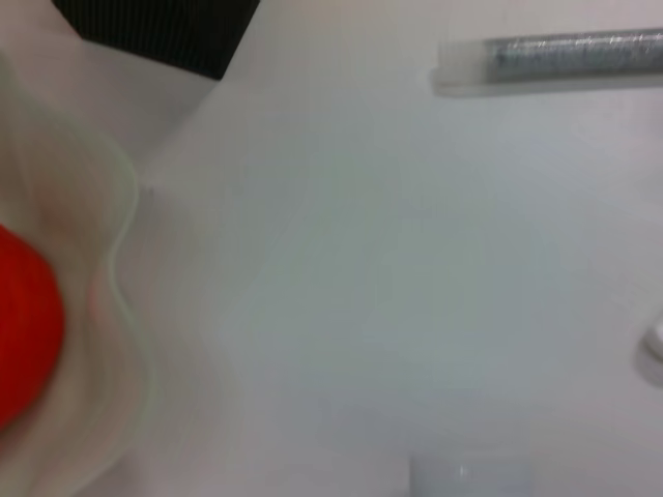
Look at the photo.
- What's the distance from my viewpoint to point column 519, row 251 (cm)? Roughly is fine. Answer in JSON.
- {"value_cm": 23}
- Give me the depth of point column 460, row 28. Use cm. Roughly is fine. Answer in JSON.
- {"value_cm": 26}
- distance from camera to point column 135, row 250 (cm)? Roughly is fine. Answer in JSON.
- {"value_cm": 25}
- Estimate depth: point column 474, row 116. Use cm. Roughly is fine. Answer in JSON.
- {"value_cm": 24}
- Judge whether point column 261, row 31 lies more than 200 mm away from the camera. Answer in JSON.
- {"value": true}
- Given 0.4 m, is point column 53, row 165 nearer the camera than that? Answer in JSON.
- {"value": true}
